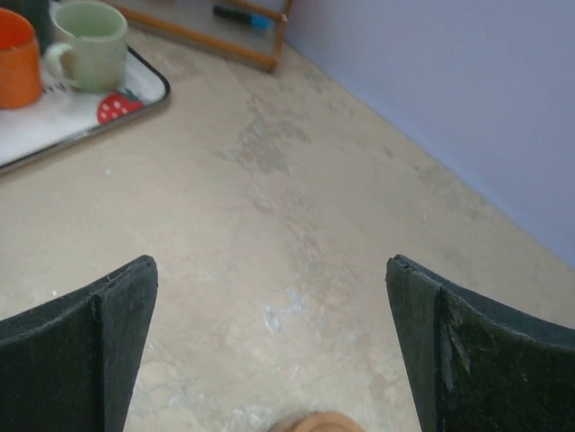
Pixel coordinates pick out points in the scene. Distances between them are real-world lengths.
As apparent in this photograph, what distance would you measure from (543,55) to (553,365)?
2.139 ft

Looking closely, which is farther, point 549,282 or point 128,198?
point 549,282

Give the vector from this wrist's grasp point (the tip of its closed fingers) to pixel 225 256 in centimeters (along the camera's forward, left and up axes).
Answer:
(31.5, 6.9, -3.1)

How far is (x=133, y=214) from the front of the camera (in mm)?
457

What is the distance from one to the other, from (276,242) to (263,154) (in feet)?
0.50

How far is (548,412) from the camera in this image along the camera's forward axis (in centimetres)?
6.4

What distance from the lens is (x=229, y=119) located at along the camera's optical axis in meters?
0.60

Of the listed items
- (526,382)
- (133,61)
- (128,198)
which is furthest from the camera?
(133,61)

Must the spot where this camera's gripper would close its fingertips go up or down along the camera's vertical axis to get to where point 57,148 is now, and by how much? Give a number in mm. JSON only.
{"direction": "up", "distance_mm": 101}

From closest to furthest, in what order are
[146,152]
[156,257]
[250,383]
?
[250,383] < [156,257] < [146,152]

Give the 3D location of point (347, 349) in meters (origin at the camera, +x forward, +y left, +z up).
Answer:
(0.448, -0.068, -0.154)

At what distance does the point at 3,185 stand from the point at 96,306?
0.43 m

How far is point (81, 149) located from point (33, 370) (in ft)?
1.57

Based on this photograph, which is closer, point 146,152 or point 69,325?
point 69,325

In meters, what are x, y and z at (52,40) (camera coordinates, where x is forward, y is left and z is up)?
(0.547, 0.336, 0.250)

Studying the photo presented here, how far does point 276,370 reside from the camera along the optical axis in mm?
408

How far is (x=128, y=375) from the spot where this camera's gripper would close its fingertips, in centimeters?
6.2

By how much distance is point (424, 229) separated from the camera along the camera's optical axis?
605mm

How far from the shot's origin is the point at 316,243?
1.712 ft

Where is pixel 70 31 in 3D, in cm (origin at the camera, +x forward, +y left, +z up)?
(51.4, 29.1, 24.8)

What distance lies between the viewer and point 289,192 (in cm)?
55.7

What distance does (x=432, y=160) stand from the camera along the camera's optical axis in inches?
28.16

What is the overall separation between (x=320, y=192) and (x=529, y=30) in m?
0.38

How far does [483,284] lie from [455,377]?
21.53 inches

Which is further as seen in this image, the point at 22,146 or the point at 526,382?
the point at 22,146

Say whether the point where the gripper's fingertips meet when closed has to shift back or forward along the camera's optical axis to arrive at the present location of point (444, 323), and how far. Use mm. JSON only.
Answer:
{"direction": "back", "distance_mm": 48}

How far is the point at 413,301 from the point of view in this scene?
4.84 inches
